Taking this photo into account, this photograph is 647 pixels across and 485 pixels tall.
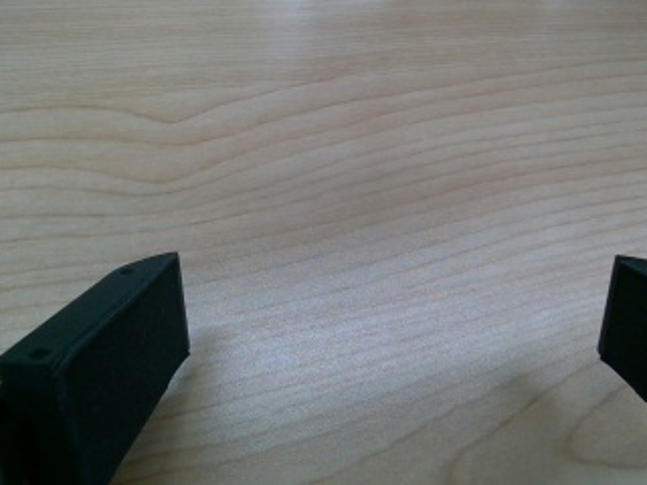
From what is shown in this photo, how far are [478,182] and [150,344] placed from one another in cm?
10.4

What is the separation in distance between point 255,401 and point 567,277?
8.8 cm

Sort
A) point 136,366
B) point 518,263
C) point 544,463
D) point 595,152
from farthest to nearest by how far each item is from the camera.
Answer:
1. point 595,152
2. point 518,263
3. point 544,463
4. point 136,366

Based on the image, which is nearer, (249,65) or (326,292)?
(326,292)

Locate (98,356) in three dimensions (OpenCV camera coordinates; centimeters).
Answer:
(-3.1, 1.6, 6.3)

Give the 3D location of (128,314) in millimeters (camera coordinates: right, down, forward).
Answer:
(-30, 11, 69)

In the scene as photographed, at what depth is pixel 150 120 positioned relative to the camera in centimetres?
14.5

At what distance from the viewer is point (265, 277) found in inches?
4.56

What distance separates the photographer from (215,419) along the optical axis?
9.7 centimetres

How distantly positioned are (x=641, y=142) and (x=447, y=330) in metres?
0.106

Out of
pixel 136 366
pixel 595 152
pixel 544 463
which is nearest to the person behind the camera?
pixel 136 366

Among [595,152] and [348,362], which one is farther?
[595,152]

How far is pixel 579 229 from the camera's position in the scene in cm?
12.6

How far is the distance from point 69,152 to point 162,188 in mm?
33

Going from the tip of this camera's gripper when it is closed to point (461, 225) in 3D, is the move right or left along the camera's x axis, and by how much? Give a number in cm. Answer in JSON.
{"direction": "right", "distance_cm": 2.3}

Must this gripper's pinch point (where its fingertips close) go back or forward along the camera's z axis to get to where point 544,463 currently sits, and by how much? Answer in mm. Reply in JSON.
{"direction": "back", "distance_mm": 20}

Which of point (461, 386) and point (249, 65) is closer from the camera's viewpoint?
point (461, 386)

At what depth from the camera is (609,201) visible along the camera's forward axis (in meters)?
0.132

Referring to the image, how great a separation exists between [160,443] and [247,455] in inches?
0.73

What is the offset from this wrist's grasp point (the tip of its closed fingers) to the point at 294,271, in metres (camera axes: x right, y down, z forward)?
(-0.025, 0.000, 0.004)

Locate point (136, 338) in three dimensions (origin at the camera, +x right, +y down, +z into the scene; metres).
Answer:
(-0.029, 0.015, 0.072)

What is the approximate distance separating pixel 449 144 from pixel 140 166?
3.83 inches

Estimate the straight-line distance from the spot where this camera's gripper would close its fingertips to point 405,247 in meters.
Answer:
0.012

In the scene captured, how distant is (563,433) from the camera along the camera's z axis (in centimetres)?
9.6

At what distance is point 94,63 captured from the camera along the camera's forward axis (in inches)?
6.26

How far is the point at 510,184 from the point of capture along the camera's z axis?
5.29 inches

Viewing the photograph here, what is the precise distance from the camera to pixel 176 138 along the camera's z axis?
0.463 feet
